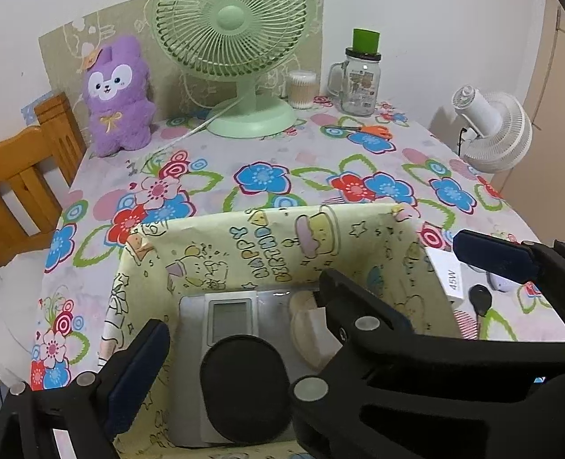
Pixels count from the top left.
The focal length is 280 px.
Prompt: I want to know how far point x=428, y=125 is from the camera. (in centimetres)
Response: 79.2cm.

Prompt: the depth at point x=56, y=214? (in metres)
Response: 0.514m.

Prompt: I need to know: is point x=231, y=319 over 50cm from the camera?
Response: No.

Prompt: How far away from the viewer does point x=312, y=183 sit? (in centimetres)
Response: 35.0cm.

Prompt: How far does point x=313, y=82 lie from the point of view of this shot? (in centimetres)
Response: 50.8cm.

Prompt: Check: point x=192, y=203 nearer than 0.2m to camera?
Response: No.

